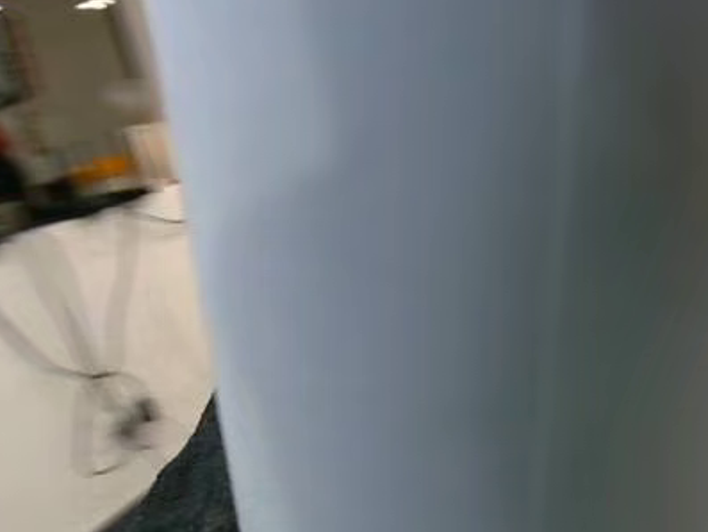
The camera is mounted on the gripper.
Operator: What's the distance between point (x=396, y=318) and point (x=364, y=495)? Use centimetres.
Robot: 1.7 centimetres
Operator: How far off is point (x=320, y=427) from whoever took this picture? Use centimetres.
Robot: 6.0 centimetres
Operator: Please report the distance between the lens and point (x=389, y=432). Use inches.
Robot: 2.3 inches
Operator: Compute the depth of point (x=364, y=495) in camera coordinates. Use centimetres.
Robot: 6.0 centimetres
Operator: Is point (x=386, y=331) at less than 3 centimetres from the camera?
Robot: No
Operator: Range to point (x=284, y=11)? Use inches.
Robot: 2.0 inches
